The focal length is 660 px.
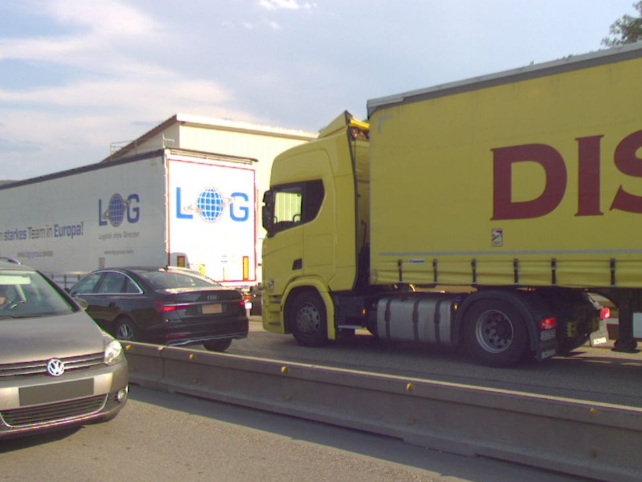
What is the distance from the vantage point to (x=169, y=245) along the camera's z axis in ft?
48.0

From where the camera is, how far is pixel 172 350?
307 inches

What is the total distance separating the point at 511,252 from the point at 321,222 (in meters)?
3.65

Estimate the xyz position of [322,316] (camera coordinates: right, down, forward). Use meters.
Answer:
(0.04, 1.27, 11.41)

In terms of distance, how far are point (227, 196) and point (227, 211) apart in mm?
362

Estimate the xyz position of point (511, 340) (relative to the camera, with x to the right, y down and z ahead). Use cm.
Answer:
(269, 137, 913)

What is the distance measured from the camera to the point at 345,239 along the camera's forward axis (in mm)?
10973

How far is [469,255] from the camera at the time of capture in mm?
9258

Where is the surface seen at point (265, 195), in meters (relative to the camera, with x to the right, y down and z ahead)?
(-1.00, -0.82, 12.21)

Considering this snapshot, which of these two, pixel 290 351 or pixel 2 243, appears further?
pixel 2 243

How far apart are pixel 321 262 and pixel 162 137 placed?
85.2 feet

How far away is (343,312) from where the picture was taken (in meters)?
11.0

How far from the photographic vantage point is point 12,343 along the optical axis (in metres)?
5.71

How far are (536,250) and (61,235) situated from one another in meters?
13.7

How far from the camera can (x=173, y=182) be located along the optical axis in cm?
1476

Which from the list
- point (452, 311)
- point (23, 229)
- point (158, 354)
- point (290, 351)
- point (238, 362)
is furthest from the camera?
point (23, 229)

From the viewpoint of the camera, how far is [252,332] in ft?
33.0

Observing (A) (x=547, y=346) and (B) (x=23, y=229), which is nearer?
(A) (x=547, y=346)

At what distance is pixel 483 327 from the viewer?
927cm

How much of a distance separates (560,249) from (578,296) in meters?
2.08

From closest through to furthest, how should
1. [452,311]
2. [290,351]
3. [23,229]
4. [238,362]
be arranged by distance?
[452,311] < [238,362] < [290,351] < [23,229]

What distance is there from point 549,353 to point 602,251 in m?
1.63

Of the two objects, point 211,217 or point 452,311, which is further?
point 211,217
